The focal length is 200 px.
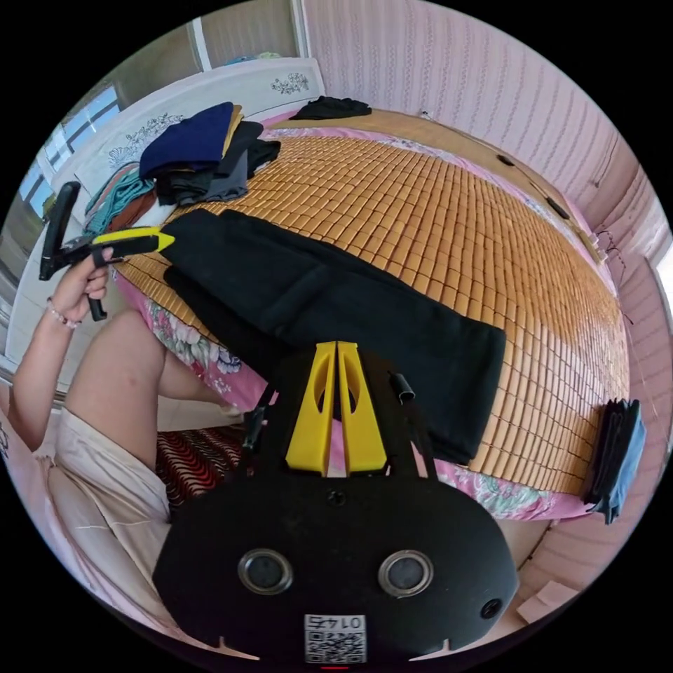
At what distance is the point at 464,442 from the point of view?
0.188 m

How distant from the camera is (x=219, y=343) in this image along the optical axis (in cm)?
26.8

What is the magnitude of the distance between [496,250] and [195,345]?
2.027 ft

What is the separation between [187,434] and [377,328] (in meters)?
0.541

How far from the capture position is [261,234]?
30.9 centimetres

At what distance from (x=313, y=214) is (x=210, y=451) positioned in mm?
604

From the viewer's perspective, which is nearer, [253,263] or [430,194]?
[253,263]

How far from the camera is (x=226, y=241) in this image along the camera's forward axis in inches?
11.76

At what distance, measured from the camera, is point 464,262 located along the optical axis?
308 millimetres

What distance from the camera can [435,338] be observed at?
0.246m

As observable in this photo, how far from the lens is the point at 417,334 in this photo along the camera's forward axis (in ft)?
0.811

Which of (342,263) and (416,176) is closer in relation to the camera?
(342,263)

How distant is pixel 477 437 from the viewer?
18.8 centimetres

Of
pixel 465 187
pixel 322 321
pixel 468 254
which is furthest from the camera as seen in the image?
pixel 465 187

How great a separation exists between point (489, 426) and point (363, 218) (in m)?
0.419

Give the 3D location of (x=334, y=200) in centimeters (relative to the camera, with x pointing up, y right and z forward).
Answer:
(31.4, -0.9, 36.7)

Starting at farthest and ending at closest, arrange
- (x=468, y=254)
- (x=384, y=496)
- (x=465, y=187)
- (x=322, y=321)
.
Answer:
(x=465, y=187)
(x=468, y=254)
(x=322, y=321)
(x=384, y=496)

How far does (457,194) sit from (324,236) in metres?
0.409

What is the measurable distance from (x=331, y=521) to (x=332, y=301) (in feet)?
0.794

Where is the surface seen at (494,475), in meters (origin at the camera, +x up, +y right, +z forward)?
(-0.193, 0.229, 0.192)

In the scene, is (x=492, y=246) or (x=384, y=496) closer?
(x=384, y=496)

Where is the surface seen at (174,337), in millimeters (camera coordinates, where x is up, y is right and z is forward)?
(10, -300, 290)

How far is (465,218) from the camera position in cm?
35.0
